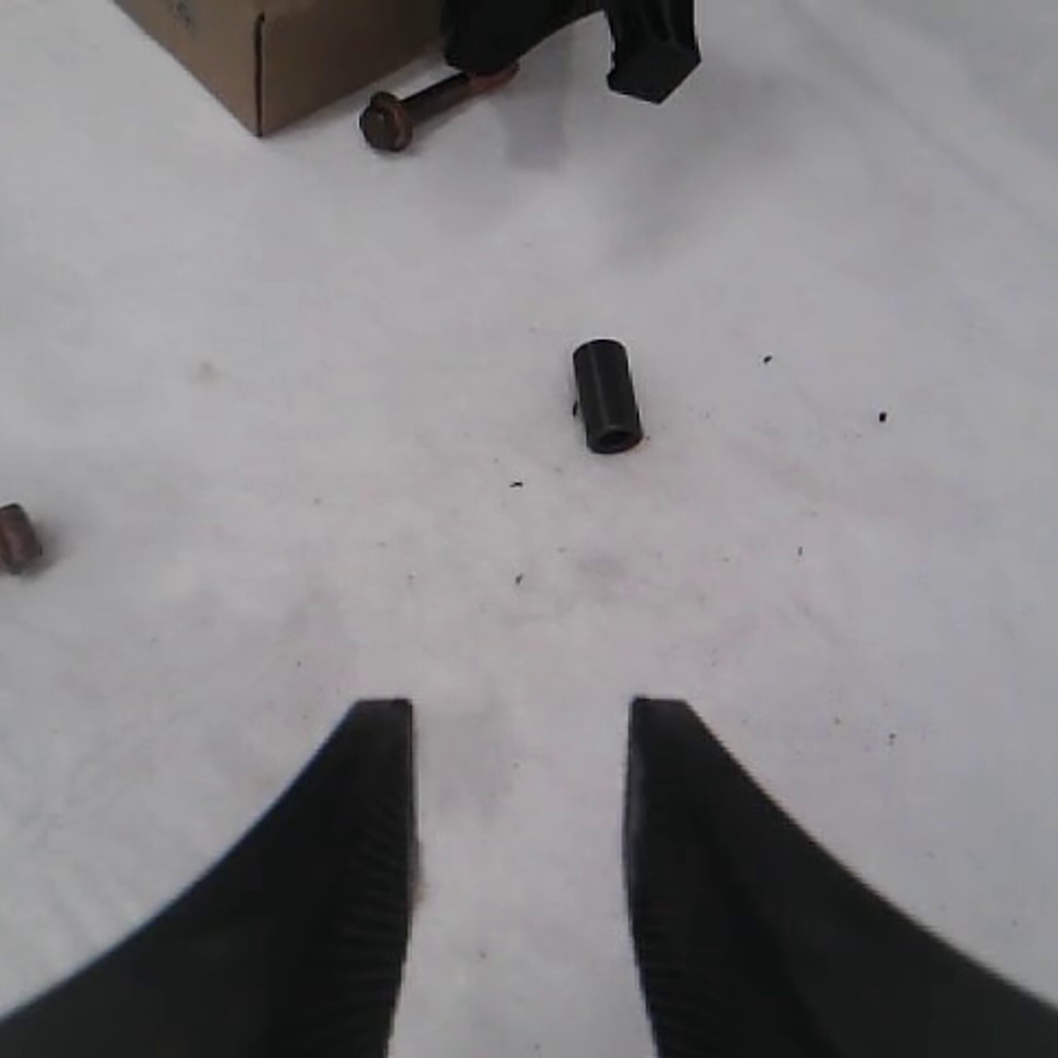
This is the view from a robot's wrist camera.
Q: How much length does the sleeve have? Answer in a sentence.
A: I'd put the sleeve at 37 millimetres.
Q: Find the depth of the sleeve. Tell me briefly.
A: Looks like 339 millimetres.
Q: will need to grip the sleeve, how wide is it
Tell me briefly.
A: 19 millimetres, roughly.
